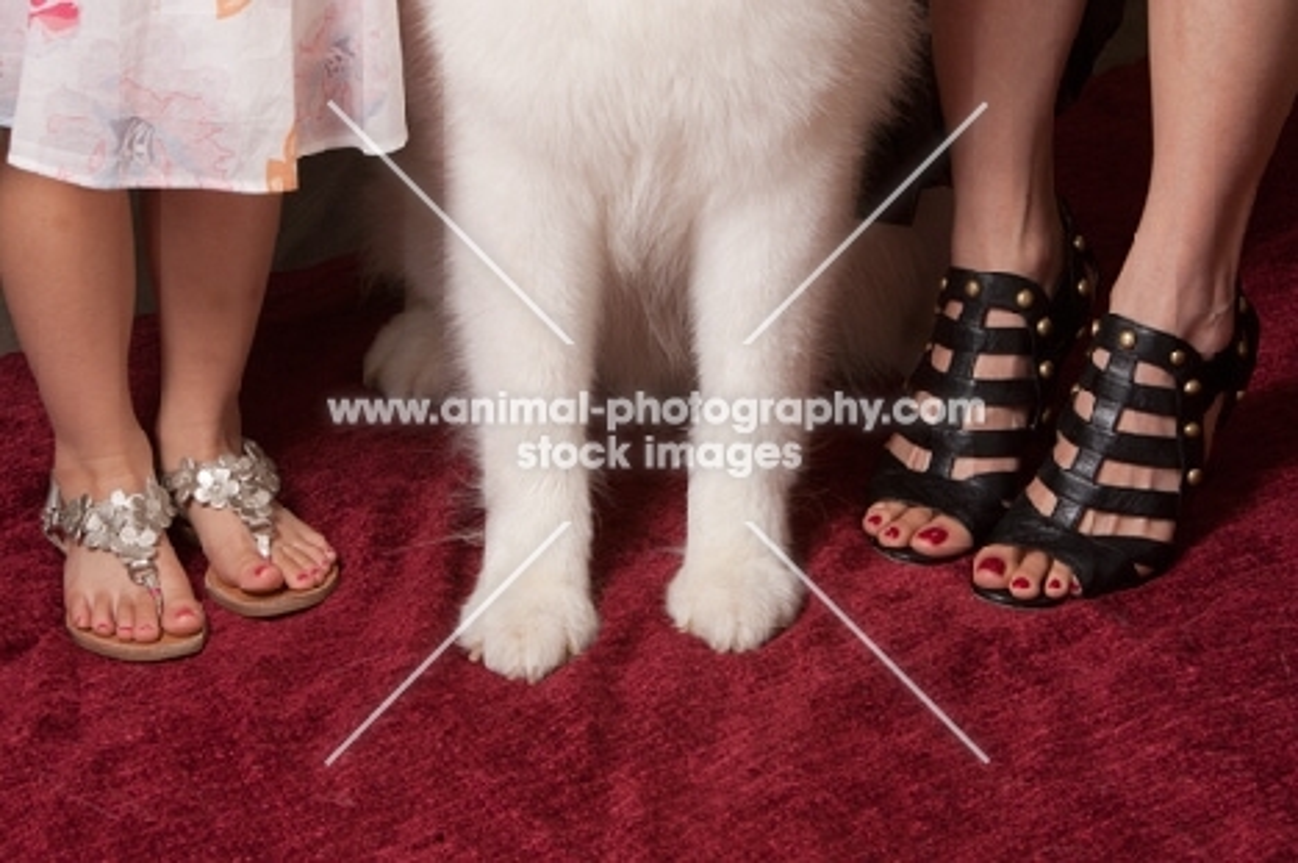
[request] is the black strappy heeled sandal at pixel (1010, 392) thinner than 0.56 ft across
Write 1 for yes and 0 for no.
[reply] 1
